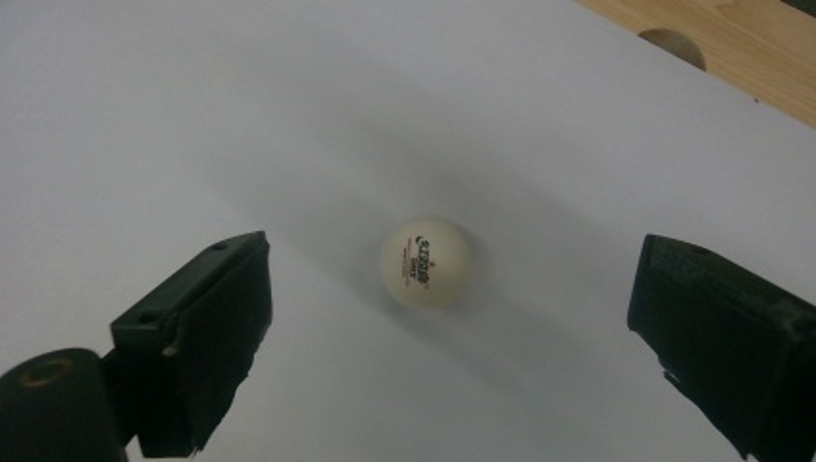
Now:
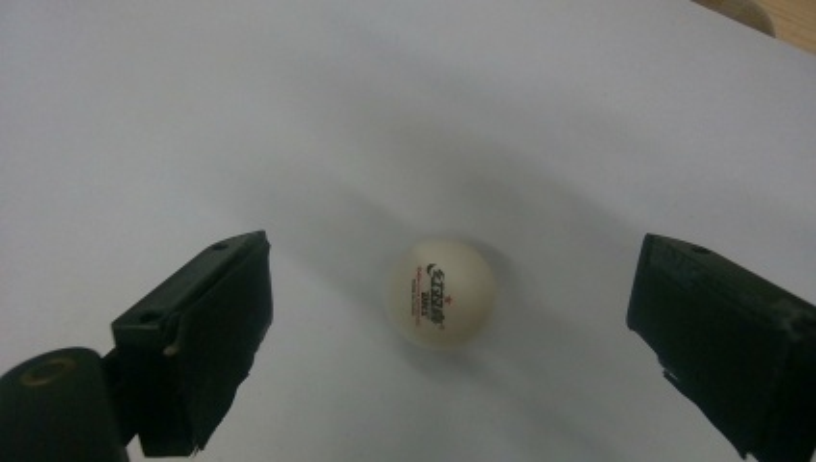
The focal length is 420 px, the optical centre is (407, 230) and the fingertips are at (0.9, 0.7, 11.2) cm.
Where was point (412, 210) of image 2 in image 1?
[401, 199]
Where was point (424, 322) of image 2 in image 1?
[412, 282]
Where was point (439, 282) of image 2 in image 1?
[426, 250]
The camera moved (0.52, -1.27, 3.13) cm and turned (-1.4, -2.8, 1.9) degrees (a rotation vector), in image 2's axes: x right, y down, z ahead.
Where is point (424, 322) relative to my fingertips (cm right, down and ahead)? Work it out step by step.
Same point in image 1: (412, 282)
Lens distortion: small
Without the rotation = (412, 282) rotated by (1.4, 2.8, -1.9) degrees = (434, 271)
Disparity in y = 271 − 322 = -51 px
Pixels from centre = 271 − 230 = 41 px
Depth = (focal length × move down − pixels from centre × move ahead) ÷ disparity = (420 × (-1.27) − 41 × 3.13) ÷ (-51) = (-533.4 − 128.33) ÷ (-51) = -661.73 ÷ (-51) = 13.0 cm
Right of the camera = (x − centre x) × depth ÷ focal length = (424 − 407) × 13.0 ÷ 420 = 0.5 cm
Down from the camera = (y − centre y) × depth ÷ focal length = (322 − 230) × 13.0 ÷ 420 = 2.8 cm
Offset = (right, down, depth) − fingertips = (0.5, 2.8, 13.0) − (0.9, 0.7, 11.2) = (-0.4, 2.1, 1.8) cm
Is that point where the fingertips would close? no
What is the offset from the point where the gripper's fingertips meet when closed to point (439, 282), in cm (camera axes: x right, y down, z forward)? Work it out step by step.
Same point in image 1: (426, 250)
Lens distortion: small
Without the rotation = (426, 250) rotated by (1.4, 2.8, -1.9) degrees = (447, 239)
Disparity in y = 239 − 282 = -43 px
Pixels from centre = 239 − 230 = 9 px
Depth = (focal length × move down − pixels from centre × move ahead) ÷ disparity = (420 × (-1.27) − 9 × 3.13) ÷ (-43) = (-533.4 − 28.17) ÷ (-43) = -561.57 ÷ (-43) = 13.1 cm
Right of the camera = (x − centre x) × depth ÷ focal length = (439 − 407) × 13.1 ÷ 420 = 1.0 cm
Down from the camera = (y − centre y) × depth ÷ focal length = (282 − 230) × 13.1 ÷ 420 = 1.6 cm
Offset = (right, down, depth) − fingertips = (1.0, 1.6, 13.1) − (0.9, 0.7, 11.2) = (0.1, 0.9, 1.9) cm
Is that point where the fingertips would close? maybe
